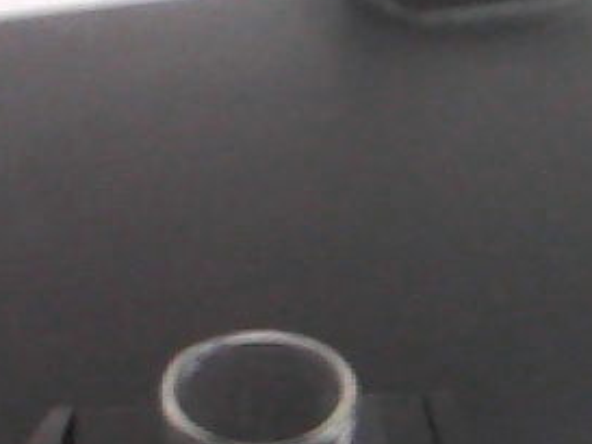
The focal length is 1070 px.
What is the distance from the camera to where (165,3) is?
65.9cm

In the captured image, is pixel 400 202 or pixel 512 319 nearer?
pixel 512 319

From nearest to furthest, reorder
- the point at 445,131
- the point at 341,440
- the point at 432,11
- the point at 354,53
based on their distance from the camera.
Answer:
the point at 341,440, the point at 445,131, the point at 354,53, the point at 432,11

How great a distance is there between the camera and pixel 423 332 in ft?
1.268

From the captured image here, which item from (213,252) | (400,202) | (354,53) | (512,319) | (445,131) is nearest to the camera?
(512,319)

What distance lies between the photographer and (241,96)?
551mm

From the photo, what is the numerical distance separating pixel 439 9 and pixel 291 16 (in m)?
0.092

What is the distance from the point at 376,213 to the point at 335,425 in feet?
1.198

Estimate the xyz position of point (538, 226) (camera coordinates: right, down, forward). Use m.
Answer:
(0.102, 0.002, 0.454)

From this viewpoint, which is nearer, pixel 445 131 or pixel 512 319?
pixel 512 319

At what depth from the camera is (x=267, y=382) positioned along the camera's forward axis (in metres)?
0.098

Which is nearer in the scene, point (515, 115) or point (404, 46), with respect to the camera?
point (515, 115)

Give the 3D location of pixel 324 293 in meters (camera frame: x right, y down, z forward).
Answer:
(0.011, 0.027, 0.403)

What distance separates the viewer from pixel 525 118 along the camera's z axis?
54.4 centimetres

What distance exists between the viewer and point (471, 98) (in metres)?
0.562

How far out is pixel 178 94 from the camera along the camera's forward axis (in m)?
0.549

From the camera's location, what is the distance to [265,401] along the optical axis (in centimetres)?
9.9

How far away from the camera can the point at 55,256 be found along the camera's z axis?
1.362 ft

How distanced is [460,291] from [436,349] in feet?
0.127

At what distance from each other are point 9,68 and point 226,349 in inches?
19.56

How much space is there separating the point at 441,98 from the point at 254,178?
13.4 centimetres

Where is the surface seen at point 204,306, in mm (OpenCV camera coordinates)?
(-33, 32, 392)

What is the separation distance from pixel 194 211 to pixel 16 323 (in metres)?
0.100
